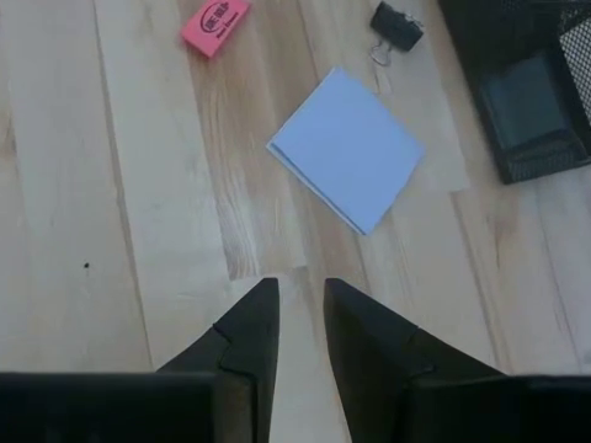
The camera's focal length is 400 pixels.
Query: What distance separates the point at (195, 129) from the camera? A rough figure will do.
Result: 21 centimeters.
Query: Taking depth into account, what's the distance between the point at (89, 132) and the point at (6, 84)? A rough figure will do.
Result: 4 centimeters.
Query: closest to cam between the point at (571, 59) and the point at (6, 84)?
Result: The point at (6, 84).
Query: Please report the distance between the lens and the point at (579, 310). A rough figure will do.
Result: 30 centimeters.
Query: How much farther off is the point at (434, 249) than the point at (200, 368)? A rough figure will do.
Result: 20 centimeters.
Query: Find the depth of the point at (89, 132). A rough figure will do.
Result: 19 centimeters.
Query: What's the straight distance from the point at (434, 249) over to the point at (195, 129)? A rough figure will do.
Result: 16 centimeters.
